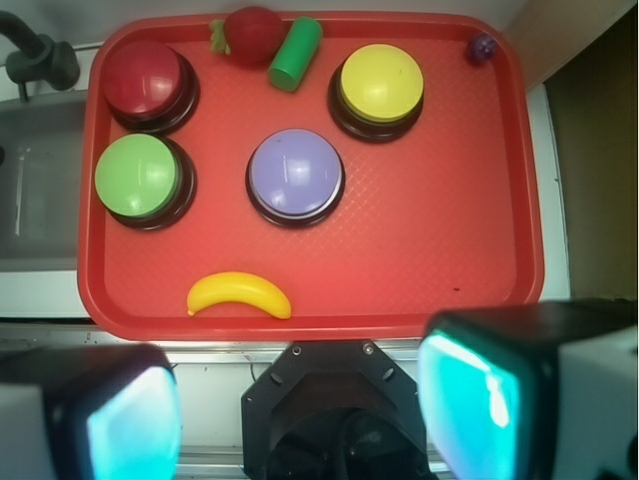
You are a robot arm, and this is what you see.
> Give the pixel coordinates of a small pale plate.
I can't find the small pale plate in this picture.
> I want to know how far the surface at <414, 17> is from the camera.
Looks like 30.3 centimetres.
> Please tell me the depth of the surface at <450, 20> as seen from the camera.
It's 30.4 centimetres away.
